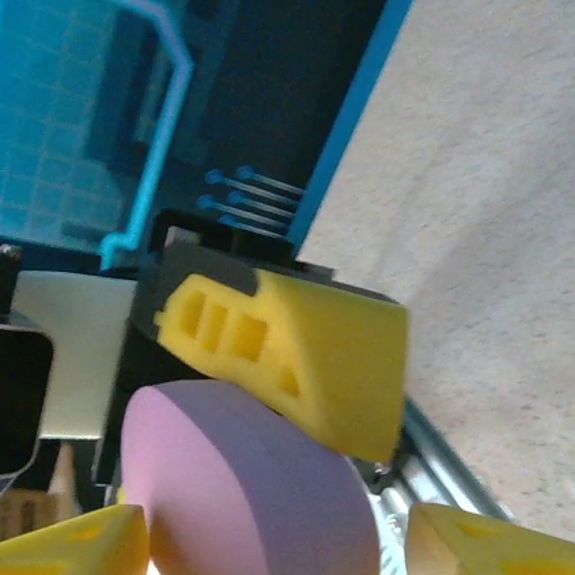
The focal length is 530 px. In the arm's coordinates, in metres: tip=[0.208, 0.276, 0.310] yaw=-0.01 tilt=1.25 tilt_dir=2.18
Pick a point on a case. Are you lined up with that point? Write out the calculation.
Case: at (253, 517)
Going straight down, the gripper lands at: (276, 529)
Offset right in the picture ≈ 0.016 m, ignoring height (the point only appears left of the landing spot because of the viewpoint)
Offset up in the picture ≈ 0.000 m
Picture right, in the arm's axes = (cos(yaw), sin(yaw)) = (cos(-0.01), sin(-0.01)) = (1.000, -0.010)
Picture up, in the arm's axes = (-sin(yaw), cos(yaw)) = (0.010, 1.000)
Move = offset right * picture right + offset up * picture up = 0.016 * (1.000, -0.010) + 0.000 * (0.010, 1.000) = (0.016, 0.000) m
Target = tip + move = (0.208, 0.276) + (0.016, 0.000) = (0.224, 0.276) m
Distance to move = sqrt(0.016^2 + 0.000^2) = 0.016 m
Lined up (within 0.02 m)? 0.016 < 0.02, so yes
